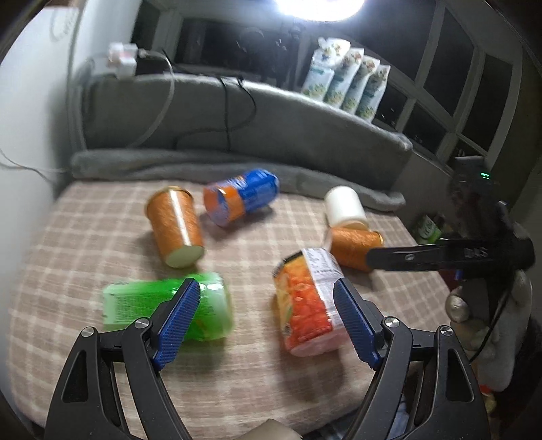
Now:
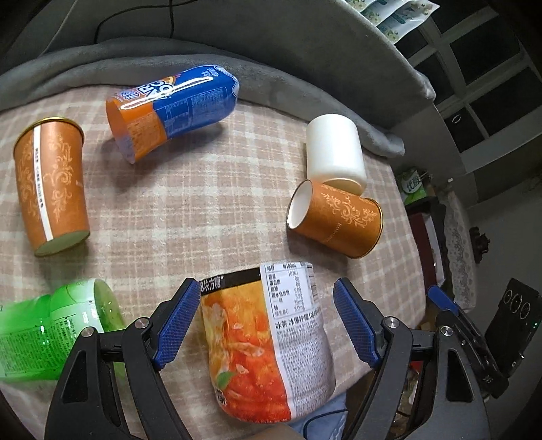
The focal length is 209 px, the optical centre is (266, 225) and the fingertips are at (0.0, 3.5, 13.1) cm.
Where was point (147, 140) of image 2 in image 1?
[236, 210]
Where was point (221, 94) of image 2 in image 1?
[270, 186]
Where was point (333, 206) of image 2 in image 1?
[346, 236]
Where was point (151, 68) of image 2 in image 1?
[221, 171]
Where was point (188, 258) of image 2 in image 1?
[264, 276]
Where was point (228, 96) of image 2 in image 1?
[274, 188]
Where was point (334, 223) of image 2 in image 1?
[349, 246]
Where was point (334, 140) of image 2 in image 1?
[341, 201]
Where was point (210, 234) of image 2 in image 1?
[276, 264]
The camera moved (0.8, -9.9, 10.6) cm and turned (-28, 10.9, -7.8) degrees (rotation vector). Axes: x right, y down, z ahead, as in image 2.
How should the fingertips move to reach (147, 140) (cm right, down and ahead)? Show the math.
Same point in image 1: (236, 210)
Lens distortion: too large to triangulate
Depth by eye ≈ 13.1 cm
Right of the camera ≈ -9.1 cm
Down from the camera ≈ -6.5 cm
From the fingertips = (right, down, depth) − fingertips = (-9.1, -6.5, 13.1) − (0.0, 3.5, 13.1) = (-9.1, -10.0, 0.0) cm
Between the fingers? no
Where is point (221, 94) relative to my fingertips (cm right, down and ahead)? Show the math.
Same point in image 1: (270, 186)
Lens distortion: too large to triangulate
Depth by eye ≈ 16.0 cm
Right of the camera ≈ -4.2 cm
Down from the camera ≈ -12.0 cm
From the fingertips = (right, down, depth) − fingertips = (-4.2, -12.0, 16.0) − (0.0, 3.5, 13.1) = (-4.2, -15.5, 2.9) cm
Between the fingers? no
